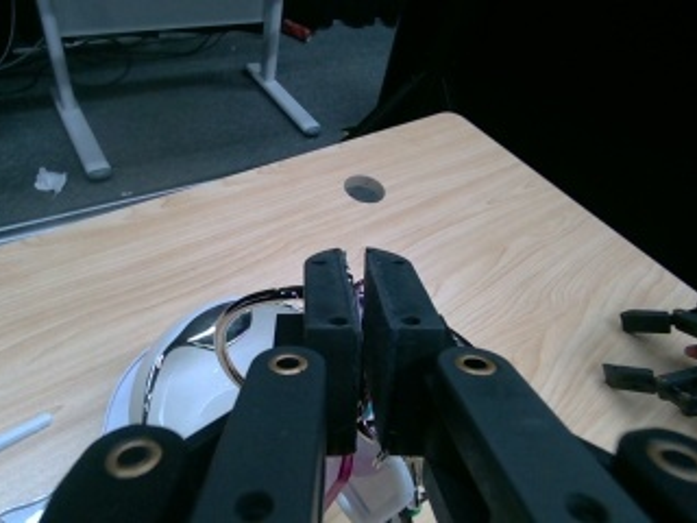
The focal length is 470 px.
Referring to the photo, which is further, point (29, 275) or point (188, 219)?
point (188, 219)

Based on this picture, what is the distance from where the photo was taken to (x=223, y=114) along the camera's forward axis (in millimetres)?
1715

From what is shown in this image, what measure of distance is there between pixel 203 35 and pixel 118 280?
6.557 feet

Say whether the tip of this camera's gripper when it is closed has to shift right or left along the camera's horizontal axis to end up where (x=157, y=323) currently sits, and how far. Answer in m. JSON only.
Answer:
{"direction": "left", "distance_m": 0.161}

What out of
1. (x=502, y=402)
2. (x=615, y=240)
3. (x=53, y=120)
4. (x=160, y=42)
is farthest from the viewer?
(x=160, y=42)

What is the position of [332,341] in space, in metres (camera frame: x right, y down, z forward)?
(-0.003, 0.014, 0.081)

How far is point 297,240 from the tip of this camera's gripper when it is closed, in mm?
374

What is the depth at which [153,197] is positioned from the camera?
137.2 cm

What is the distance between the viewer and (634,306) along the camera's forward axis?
0.534 m

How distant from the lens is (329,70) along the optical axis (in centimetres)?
209.3

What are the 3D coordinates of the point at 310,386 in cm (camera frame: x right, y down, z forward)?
(-0.6, 1.8, 6.7)

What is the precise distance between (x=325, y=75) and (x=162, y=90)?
70.5 cm

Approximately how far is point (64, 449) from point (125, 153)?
1354mm

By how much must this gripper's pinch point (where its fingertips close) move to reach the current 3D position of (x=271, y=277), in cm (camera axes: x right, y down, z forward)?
(-7.4, 0.8, 33.2)

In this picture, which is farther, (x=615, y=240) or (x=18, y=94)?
(x=18, y=94)

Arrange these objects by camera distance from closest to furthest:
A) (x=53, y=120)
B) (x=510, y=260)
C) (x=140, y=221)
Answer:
(x=140, y=221) < (x=510, y=260) < (x=53, y=120)

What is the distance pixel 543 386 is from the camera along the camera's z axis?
436 mm

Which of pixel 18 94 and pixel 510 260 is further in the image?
pixel 18 94

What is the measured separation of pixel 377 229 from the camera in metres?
0.521

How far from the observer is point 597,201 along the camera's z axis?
116.5 cm

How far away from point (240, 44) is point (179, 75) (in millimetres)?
391

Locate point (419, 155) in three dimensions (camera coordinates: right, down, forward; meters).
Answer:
(0.091, -0.138, 0.630)

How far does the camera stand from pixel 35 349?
0.347 metres

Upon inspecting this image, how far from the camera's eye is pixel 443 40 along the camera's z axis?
1.369 m

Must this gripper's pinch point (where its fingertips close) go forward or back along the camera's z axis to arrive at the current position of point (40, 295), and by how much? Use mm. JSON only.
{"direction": "forward", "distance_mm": 262}

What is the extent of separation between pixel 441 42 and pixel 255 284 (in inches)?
47.26

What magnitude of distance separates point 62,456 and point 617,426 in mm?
445
